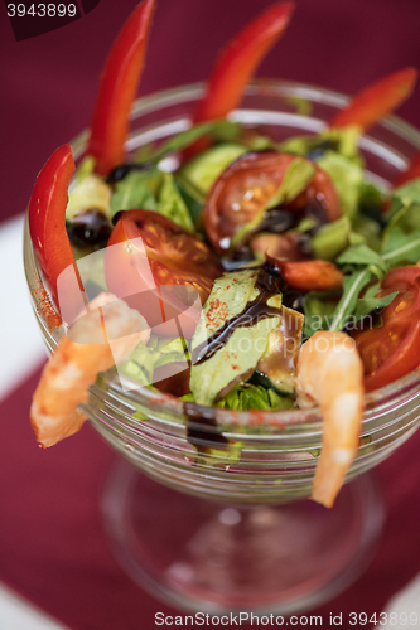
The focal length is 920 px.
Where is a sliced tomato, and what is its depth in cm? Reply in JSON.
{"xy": [256, 193], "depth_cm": 27.9}
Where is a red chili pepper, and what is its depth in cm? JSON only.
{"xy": [53, 221], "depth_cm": 23.3}
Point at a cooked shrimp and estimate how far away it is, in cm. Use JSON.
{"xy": [334, 402], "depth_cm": 21.0}
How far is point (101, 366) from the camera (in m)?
0.217
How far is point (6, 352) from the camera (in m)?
0.334
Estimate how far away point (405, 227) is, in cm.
27.9
